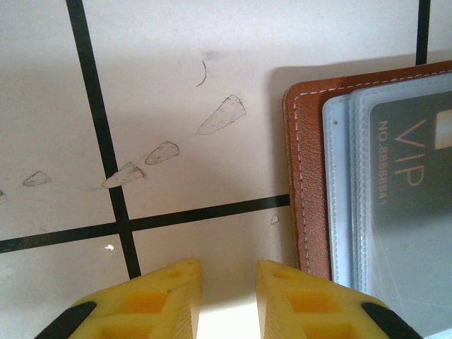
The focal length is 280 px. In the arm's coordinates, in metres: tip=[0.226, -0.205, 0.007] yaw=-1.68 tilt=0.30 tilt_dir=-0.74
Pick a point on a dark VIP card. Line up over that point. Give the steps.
Dark VIP card: pixel (410, 128)
Spot straight below the gripper: (228, 270)
Gap right in the image ~ 0.050 m
Gap up in the image ~ 0.048 m
Image right, in the arm's axes = (cos(yaw), sin(yaw)) = (cos(-1.68), sin(-1.68)) = (-0.109, -0.994)
Image up, in the arm's axes = (-sin(yaw), cos(yaw)) = (0.994, -0.109)
Move = gap right * image right + gap up * image up = 0.050 * (-0.109, -0.994) + 0.048 * (0.994, -0.109) = (0.042, -0.055) m
New position = tip + move = (0.226, -0.205) + (0.042, -0.055) = (0.268, -0.260) m
Distance to move = sqrt(0.042**2 + (-0.055)**2) = 0.069 m
Lined up before moving (within 0.02 m)? 0.069 >= 0.02, so no
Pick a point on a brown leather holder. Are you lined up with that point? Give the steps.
Brown leather holder: pixel (305, 98)
Spot straight below the gripper: (228, 270)
Gap right in the image ~ 0.020 m
Gap up in the image ~ 0.057 m
Image right, in the arm's axes = (cos(yaw), sin(yaw)) = (cos(-1.68), sin(-1.68)) = (-0.109, -0.994)
Image up, in the arm's axes = (-sin(yaw), cos(yaw)) = (0.994, -0.109)
Move = gap right * image right + gap up * image up = 0.020 * (-0.109, -0.994) + 0.057 * (0.994, -0.109) = (0.054, -0.026) m
New position = tip + move = (0.226, -0.205) + (0.054, -0.026) = (0.280, -0.231) m
Distance to move = sqrt(0.054**2 + (-0.026)**2) = 0.060 m
Lined up (within 0.02 m)? 0.060 >= 0.02, so no
